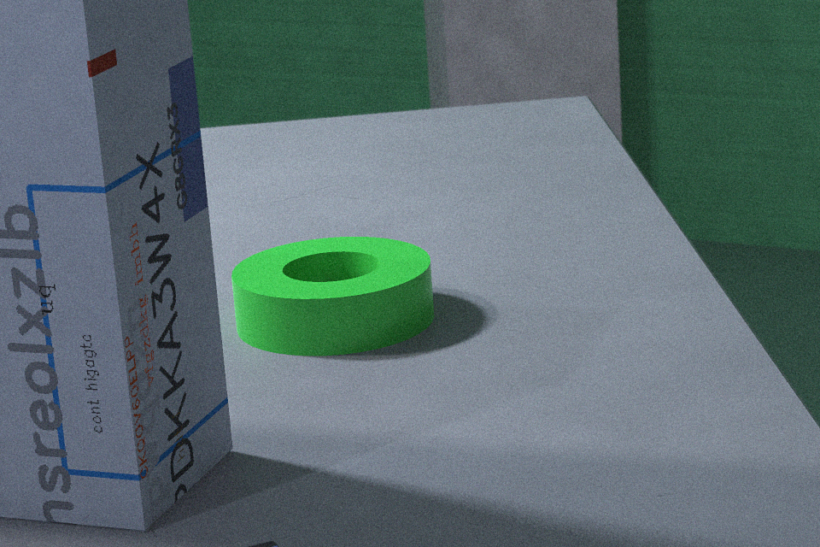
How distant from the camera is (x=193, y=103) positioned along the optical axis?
1.823 ft

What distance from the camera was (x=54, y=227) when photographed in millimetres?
520

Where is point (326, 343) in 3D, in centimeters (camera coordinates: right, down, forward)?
(-2.6, 2.2, 65.7)

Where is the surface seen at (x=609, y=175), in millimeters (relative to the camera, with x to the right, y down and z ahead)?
(80, -39, 835)

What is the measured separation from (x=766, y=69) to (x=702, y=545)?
2728 millimetres

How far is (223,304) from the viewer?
2.341 feet

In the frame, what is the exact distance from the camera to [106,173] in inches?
20.17

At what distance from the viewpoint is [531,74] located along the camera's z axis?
3066 millimetres

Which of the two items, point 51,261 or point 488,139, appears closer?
point 51,261

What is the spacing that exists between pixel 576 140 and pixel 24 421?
0.40 meters

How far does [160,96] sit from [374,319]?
14.5 cm

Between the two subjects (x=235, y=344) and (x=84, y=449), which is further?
(x=235, y=344)

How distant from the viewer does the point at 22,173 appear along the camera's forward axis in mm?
519

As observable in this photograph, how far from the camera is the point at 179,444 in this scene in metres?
0.56

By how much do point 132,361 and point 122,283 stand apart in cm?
2.1

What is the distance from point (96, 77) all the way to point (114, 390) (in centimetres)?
8.1

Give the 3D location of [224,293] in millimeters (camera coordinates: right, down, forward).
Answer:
(-64, 7, 725)

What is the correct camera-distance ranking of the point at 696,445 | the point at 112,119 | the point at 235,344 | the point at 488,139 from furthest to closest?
the point at 488,139 > the point at 235,344 > the point at 696,445 > the point at 112,119

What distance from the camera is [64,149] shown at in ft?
1.68

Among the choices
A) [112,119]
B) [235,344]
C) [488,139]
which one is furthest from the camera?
[488,139]

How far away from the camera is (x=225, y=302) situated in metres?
0.71

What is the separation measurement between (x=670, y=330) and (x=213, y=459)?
163 mm
